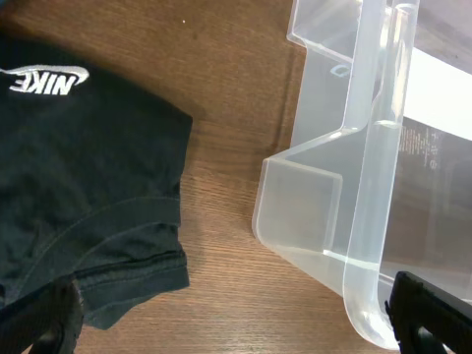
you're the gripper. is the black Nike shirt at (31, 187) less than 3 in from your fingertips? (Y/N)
N.

